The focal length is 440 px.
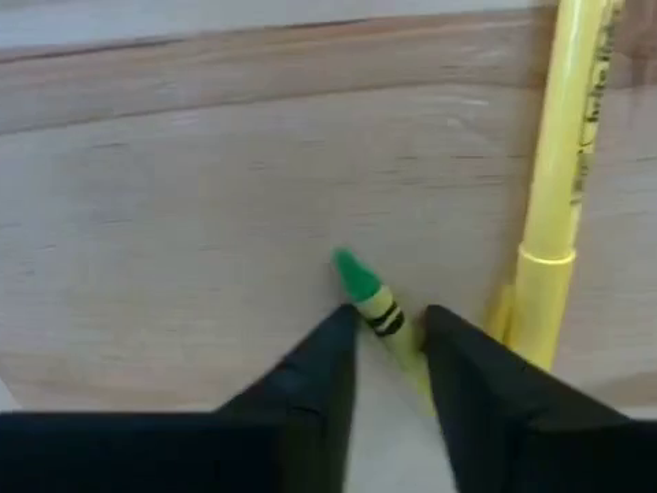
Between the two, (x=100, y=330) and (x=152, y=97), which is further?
(x=100, y=330)

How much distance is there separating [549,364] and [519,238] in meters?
0.035

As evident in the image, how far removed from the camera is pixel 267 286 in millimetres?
96

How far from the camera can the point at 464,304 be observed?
0.100 metres

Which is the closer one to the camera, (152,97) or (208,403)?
(152,97)

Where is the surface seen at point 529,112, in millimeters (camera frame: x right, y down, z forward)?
(36, -24, 78)

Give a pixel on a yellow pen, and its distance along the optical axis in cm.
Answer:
[557, 165], 7.8 cm

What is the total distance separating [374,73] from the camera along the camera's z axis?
0.074 meters

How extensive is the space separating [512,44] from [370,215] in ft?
0.127

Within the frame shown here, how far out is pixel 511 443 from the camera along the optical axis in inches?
2.32

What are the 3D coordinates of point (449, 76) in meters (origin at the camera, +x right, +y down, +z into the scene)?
(0.021, -0.029, 0.074)

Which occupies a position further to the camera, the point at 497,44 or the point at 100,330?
the point at 100,330

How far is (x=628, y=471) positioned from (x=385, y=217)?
59 millimetres

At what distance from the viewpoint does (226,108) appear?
7.7 centimetres

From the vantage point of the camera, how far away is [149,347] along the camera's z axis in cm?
10.3

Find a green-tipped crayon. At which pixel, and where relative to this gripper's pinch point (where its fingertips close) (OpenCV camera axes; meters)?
(372, 293), offset (-0.007, -0.010, -0.014)

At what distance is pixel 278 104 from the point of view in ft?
0.251

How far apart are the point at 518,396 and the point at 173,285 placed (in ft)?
0.228

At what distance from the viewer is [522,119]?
0.257 feet
